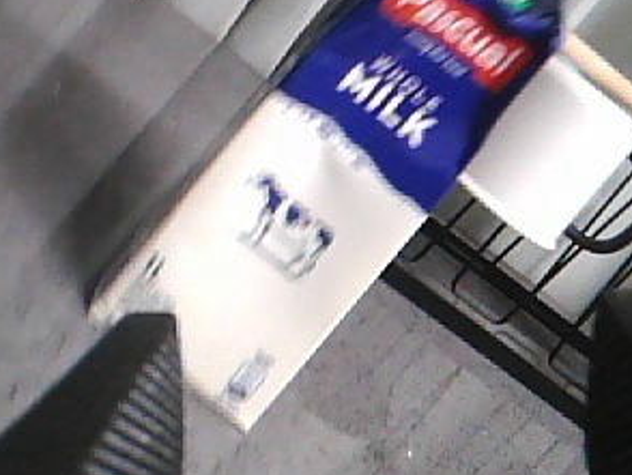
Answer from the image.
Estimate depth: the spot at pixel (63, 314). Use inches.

15.2 inches

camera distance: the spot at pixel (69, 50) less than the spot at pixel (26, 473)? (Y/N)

N

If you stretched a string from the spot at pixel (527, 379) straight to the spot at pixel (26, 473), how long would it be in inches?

23.4 inches

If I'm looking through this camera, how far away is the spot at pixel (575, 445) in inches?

25.0 inches

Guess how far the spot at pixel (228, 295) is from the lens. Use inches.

15.3 inches

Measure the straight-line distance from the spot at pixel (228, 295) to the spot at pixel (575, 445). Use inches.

12.8 inches

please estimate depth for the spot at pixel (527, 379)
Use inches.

25.9 inches

